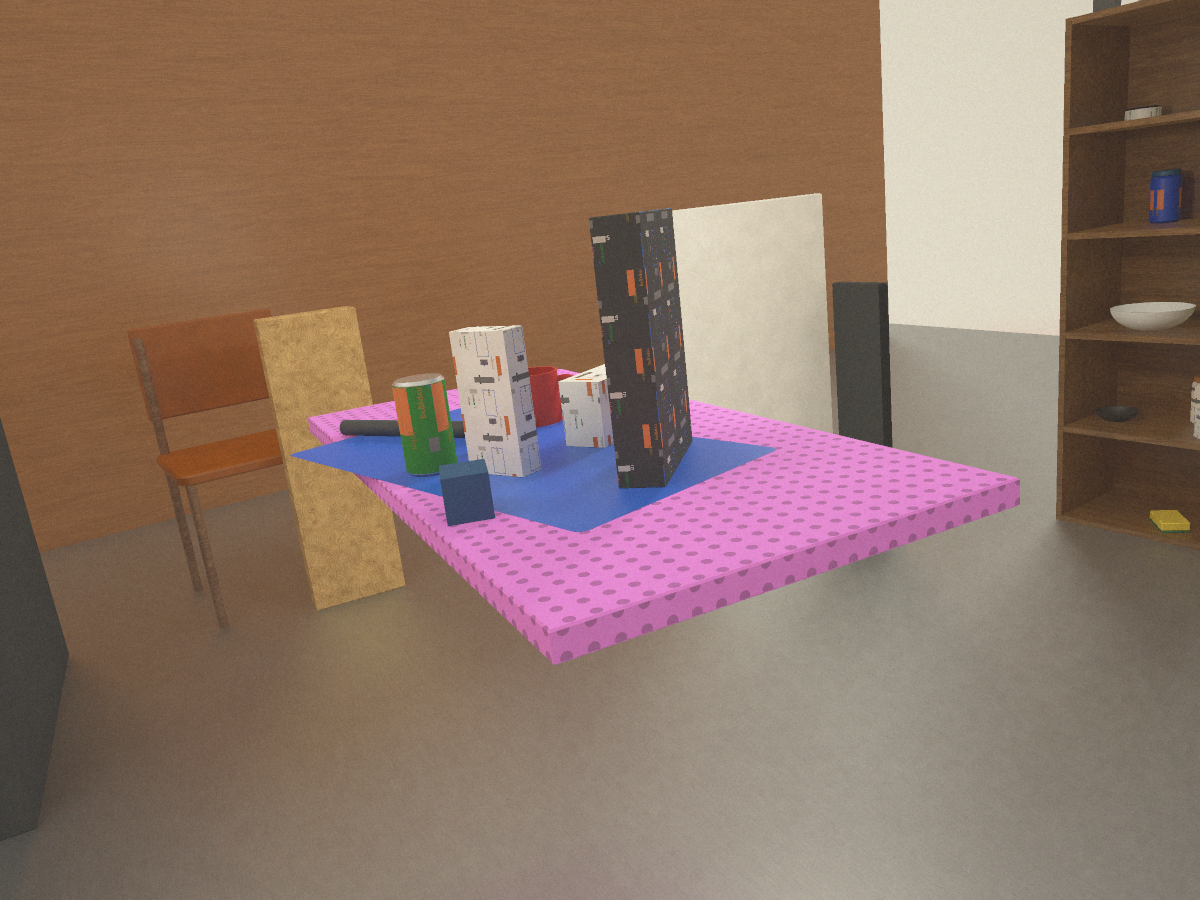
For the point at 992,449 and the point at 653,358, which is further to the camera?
the point at 992,449

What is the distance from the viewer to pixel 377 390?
4150mm

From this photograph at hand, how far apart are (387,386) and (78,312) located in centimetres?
127.6

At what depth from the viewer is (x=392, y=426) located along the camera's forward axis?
4.468 feet

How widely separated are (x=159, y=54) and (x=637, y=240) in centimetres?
335.7

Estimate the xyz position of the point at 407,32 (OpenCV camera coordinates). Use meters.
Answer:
(-0.859, -1.863, 3.980)

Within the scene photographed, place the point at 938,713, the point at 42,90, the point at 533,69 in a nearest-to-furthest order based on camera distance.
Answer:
the point at 938,713, the point at 42,90, the point at 533,69

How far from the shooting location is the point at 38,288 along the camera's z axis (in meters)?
3.349

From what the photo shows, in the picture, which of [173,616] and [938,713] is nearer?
[938,713]

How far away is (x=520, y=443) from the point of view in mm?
1067

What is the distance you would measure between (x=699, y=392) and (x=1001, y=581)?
945 mm

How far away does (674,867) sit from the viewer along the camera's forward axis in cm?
143.6

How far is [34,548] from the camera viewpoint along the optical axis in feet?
7.784

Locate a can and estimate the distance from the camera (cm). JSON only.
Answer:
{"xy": [424, 423], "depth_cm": 110.8}

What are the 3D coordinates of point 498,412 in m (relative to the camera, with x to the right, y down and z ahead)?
(-0.122, -0.045, 1.069)

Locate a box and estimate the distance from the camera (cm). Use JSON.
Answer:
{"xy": [496, 398], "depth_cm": 106.4}

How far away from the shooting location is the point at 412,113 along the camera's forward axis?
13.277 feet

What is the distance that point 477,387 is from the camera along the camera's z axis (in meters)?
1.077

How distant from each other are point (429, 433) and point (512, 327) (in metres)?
0.178
